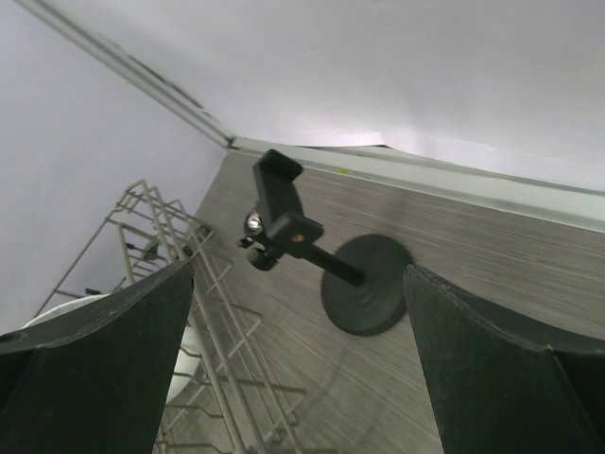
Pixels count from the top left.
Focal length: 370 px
Query: Determine the additional camera distance of the spot at pixel 158,105 over the spot at pixel 341,43.
Result: About 14.1 inches.
Query: I'd like to know the distance between the spot at pixel 128,233 and the spot at pixel 186,190.
Result: About 5.5 inches.
Query: Quick one: depth of the spot at pixel 57,432?
Result: About 2.8 inches.
Query: Could you work out the distance between the spot at pixel 496,75 and the spot at pixel 57,432?
Result: About 11.8 inches.
Query: Which one is more distant from the lens: the spot at pixel 496,75 or the spot at pixel 186,190?
Result: The spot at pixel 186,190.
Query: Estimate how far the spot at pixel 132,315 lies from the spot at pixel 158,105 in the physical scene.
Result: About 26.1 inches.
Query: How much more remote from the camera is the spot at pixel 128,233 than the spot at pixel 132,315?
Result: About 23.9 inches.
